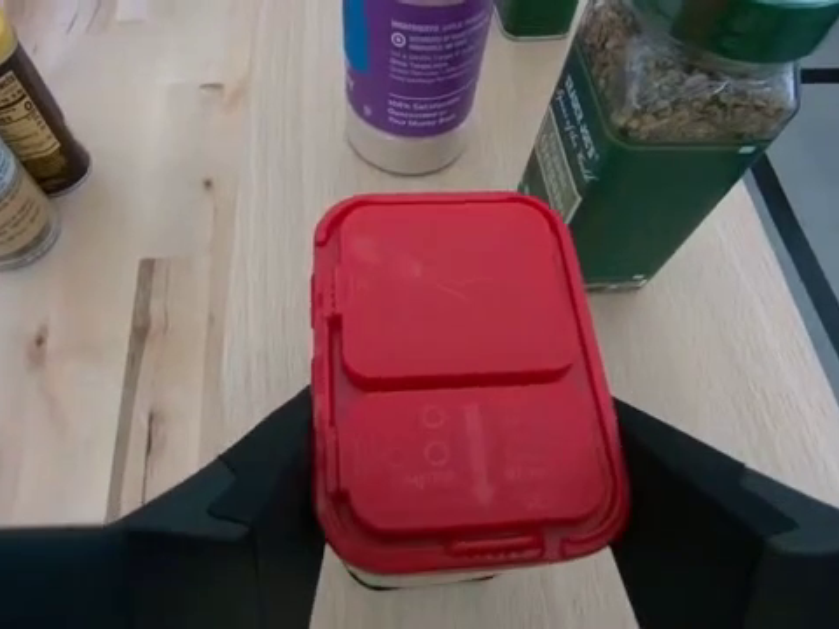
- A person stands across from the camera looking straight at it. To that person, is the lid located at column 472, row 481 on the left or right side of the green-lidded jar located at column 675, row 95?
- Right.
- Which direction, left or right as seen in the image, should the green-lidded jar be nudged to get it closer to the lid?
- Left.
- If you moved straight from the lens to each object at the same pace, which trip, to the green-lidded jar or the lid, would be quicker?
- The lid.
